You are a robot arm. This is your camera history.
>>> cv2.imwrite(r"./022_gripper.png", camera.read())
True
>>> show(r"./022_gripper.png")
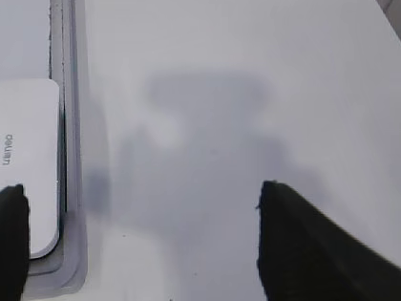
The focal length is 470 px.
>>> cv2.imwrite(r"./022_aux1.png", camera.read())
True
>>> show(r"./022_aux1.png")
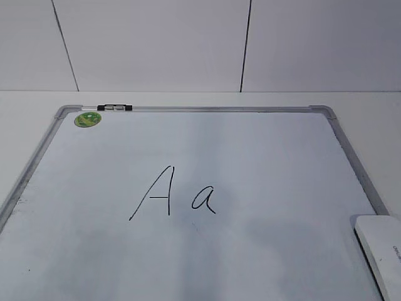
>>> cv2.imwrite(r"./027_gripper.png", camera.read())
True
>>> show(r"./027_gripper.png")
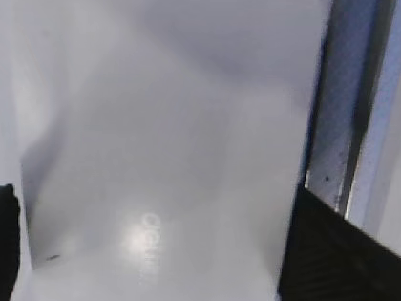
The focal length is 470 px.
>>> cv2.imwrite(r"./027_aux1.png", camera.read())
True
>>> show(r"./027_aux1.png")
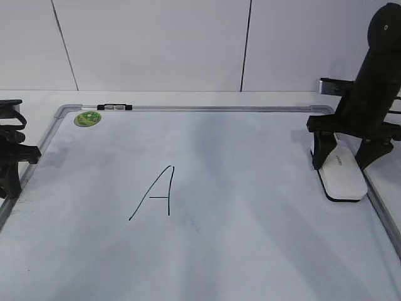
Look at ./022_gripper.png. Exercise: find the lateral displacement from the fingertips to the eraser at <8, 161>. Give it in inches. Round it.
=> 3 to the left
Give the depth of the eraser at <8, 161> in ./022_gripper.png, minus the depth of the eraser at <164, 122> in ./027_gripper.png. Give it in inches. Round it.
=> 8
